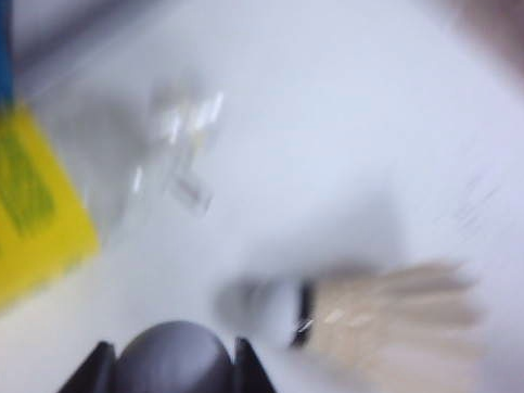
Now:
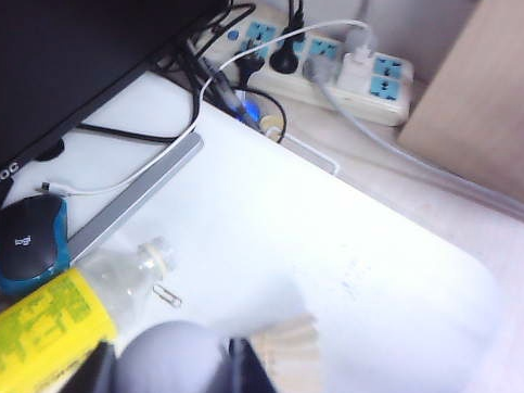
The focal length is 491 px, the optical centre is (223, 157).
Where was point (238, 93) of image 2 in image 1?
out of view
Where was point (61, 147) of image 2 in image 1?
out of view
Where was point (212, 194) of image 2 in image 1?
[270, 30]
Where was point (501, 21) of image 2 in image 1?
out of view
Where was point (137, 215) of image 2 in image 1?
[143, 39]
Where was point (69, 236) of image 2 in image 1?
[16, 51]
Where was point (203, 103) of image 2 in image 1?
out of view
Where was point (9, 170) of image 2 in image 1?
out of view
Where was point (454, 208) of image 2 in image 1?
out of view
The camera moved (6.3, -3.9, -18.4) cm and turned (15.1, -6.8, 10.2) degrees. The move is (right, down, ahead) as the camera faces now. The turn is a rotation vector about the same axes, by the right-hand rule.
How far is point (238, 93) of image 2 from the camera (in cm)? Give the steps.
In image 1: out of view, so can't triangulate
Estimated depth ≈ 57.4 cm
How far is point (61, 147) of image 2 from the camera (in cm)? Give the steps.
In image 1: out of view, so can't triangulate
Estimated depth ≈ 46.9 cm
